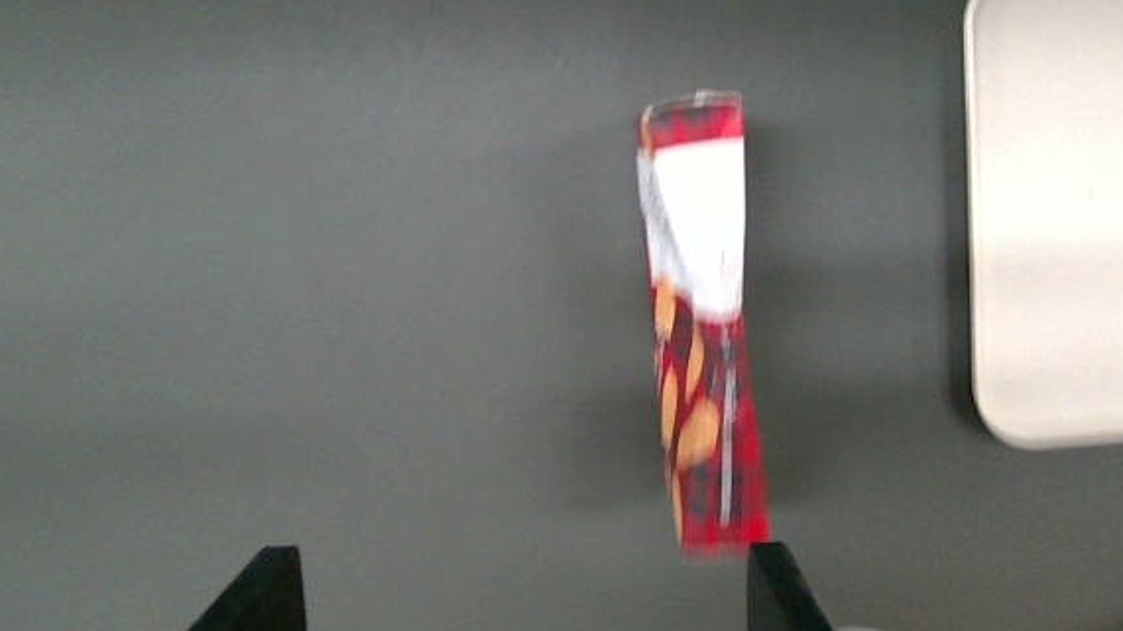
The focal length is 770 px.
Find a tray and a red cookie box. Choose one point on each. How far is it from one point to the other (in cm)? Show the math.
Tray: at (1092, 179), depth: about 41.1 cm
Red cookie box: at (699, 337), depth: about 36.1 cm
Gap in the image plane: about 23.7 cm
Depth gap = 41.1 - 36.1 = 5.0 cm
Straight-line distance = sqrt(gap in the image plane^2 + depth gap^2) = sqrt(23.7^2 + 5.0^2) = 24.2 cm
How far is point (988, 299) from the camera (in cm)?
42.6
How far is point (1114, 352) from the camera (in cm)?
42.8
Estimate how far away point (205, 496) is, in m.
0.48
